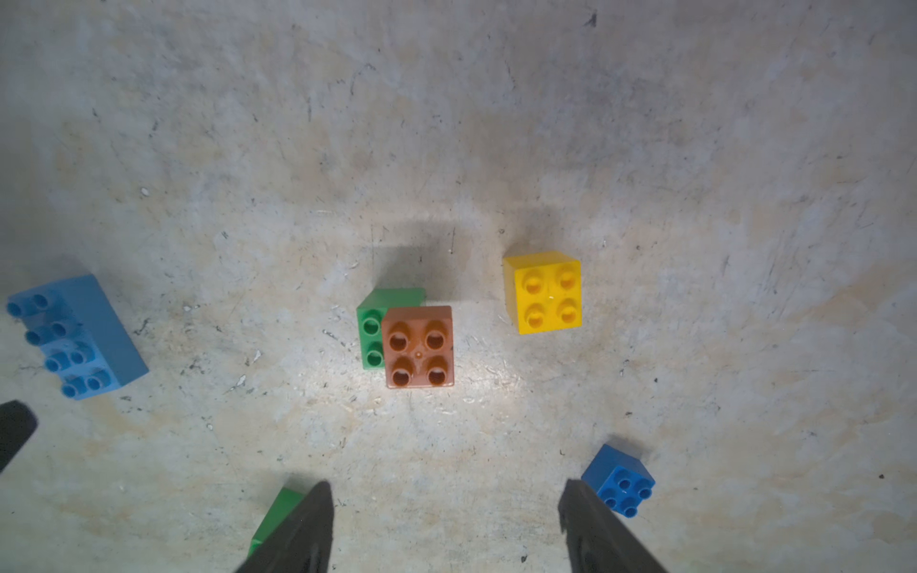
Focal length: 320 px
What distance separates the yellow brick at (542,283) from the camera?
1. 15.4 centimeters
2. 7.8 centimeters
1.
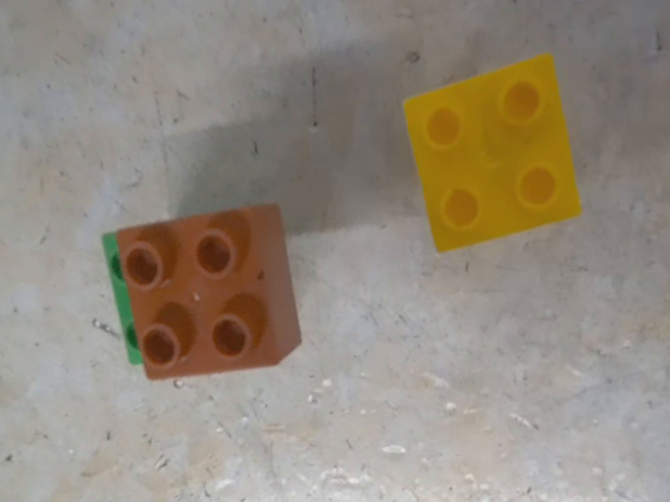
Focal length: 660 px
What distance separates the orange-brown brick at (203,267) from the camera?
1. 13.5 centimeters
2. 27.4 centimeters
1.
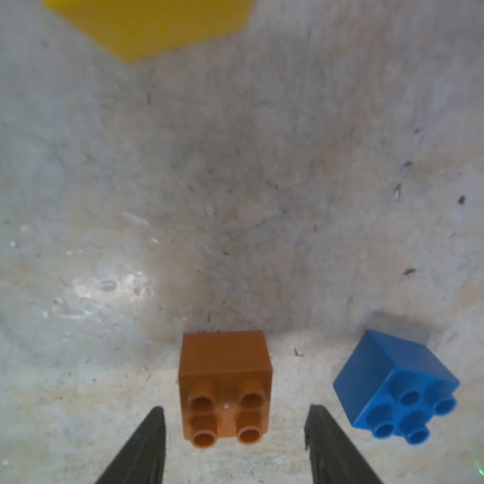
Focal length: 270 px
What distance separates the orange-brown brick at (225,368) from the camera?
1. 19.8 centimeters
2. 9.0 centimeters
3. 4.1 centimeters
2.
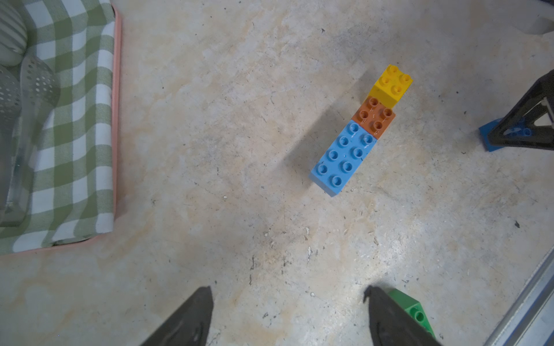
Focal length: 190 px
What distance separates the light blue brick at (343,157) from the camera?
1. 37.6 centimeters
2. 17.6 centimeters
2.
